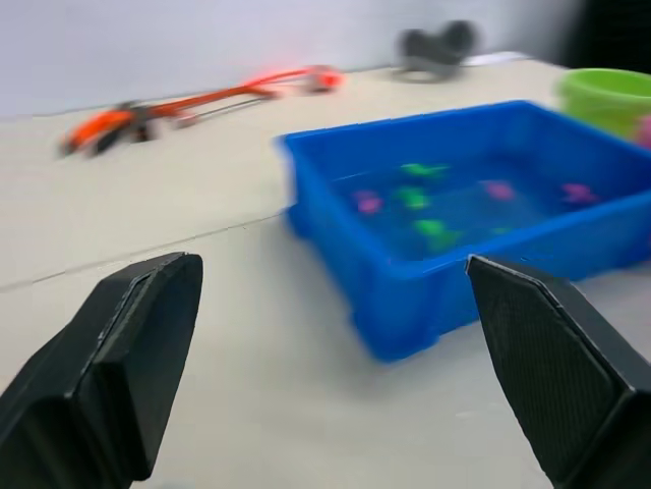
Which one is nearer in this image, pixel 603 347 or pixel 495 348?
pixel 603 347

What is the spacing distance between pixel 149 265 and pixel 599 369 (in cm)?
8.1

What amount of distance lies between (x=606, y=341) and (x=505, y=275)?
2.4 centimetres

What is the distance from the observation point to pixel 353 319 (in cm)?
26.7

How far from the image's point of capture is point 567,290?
7.1 centimetres

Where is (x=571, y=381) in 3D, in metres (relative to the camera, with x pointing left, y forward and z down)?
(-0.041, 0.063, 0.023)

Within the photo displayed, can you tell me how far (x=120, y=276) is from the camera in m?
0.07

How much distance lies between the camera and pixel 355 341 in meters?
0.26

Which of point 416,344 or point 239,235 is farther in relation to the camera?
point 239,235

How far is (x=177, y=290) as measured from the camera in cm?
8.1

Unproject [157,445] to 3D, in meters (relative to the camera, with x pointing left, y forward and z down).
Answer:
(0.029, 0.071, 0.037)

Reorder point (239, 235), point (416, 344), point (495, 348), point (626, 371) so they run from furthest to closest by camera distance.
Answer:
point (239, 235) > point (416, 344) > point (495, 348) > point (626, 371)

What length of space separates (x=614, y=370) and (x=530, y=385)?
19 mm

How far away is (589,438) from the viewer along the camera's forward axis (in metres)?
0.06

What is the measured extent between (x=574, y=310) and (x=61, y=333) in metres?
0.09

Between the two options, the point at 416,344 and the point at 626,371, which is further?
the point at 416,344

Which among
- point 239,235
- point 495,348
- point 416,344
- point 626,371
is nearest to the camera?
point 626,371

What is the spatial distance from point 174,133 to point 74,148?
4.70 inches

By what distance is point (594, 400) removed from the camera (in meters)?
0.06

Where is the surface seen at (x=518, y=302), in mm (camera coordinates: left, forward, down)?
(-39, 78, 12)

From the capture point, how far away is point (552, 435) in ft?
0.22

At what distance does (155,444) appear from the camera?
0.229 feet
